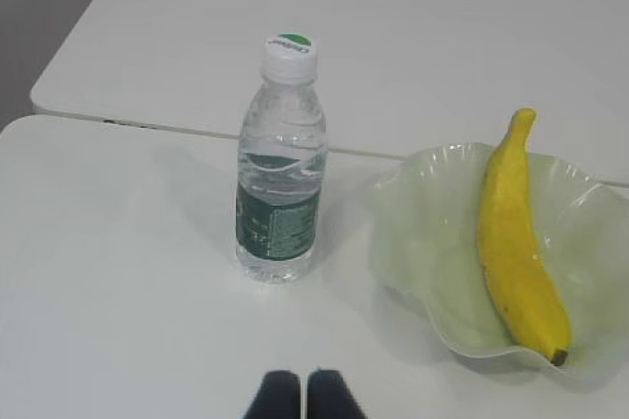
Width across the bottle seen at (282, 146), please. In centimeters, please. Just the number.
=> 5.4
